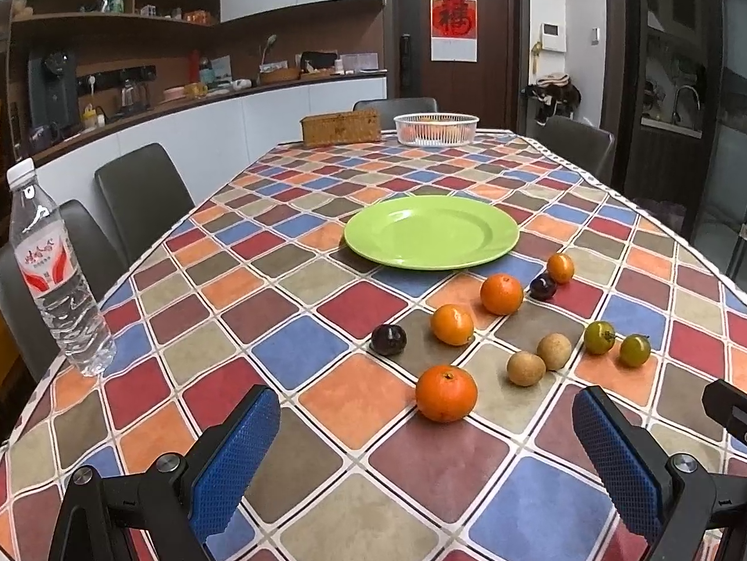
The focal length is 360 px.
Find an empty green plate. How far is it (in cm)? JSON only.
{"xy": [431, 235], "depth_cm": 46.6}
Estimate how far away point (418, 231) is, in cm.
47.7
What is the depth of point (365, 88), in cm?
188.5
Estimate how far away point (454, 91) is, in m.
2.348
